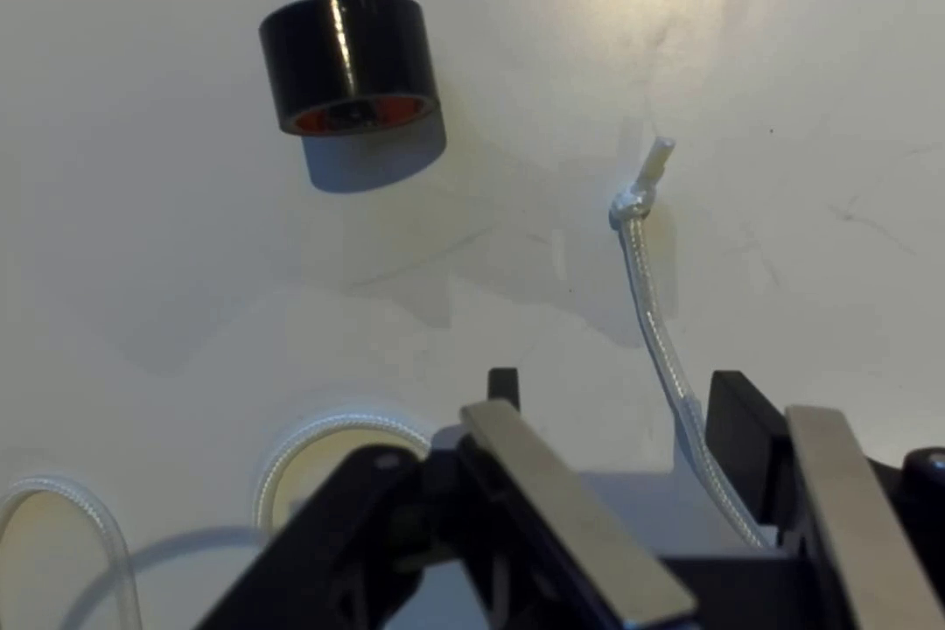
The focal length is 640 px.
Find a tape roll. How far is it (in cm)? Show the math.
Pixel: (346, 55)
Endpoints: (269, 78), (428, 48)
Apparent span = sqrt((428 - 269)^2 + (78 - 48)^2) = 162 px
Actual span ≈ 4.3 cm
Distance from the camera = focal length * actual span / apparent span = 640 * 4.3 / 162 = 17.0 cm
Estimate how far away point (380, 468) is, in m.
0.107
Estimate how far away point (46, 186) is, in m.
0.227
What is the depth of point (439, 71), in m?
0.200
